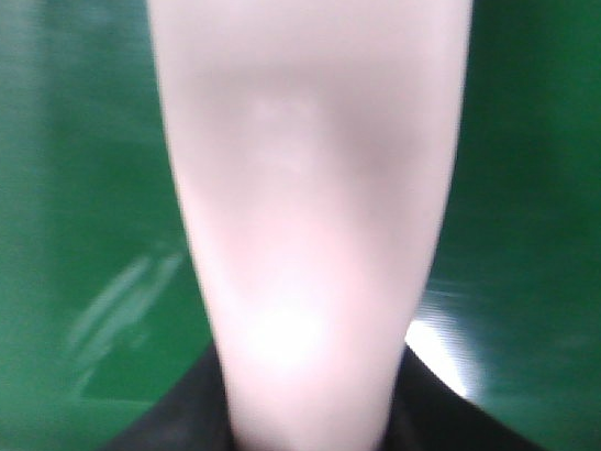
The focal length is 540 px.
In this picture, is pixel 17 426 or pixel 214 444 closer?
pixel 214 444

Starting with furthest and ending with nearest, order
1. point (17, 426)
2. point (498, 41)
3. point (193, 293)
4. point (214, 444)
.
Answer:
point (17, 426) > point (193, 293) > point (498, 41) > point (214, 444)

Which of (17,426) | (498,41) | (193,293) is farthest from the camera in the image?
(17,426)

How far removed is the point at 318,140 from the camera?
0.239 ft

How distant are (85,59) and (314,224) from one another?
0.362 ft

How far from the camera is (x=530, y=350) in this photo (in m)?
0.184

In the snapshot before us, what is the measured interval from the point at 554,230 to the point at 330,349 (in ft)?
0.339

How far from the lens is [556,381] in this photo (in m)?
0.188

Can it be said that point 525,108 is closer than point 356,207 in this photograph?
No

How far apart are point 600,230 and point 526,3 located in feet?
0.234

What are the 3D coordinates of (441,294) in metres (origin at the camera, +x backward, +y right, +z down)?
(-0.177, 0.046, 0.022)

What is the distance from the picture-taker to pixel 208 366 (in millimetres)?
90

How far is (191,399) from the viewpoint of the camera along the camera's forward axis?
0.082 metres

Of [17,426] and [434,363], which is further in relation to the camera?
[17,426]

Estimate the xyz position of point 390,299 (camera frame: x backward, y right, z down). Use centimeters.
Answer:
(-8.1, 1.3, 1.1)

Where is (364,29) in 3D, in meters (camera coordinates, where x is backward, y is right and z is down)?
(-0.070, 0.008, -0.025)

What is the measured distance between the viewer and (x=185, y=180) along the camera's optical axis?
79 mm

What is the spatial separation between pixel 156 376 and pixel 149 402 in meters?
0.010

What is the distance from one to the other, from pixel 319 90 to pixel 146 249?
0.121 meters

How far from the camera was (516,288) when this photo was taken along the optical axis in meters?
0.175

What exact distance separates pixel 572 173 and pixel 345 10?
0.385ft

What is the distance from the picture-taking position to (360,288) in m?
0.079

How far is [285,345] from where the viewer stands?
9.6 cm
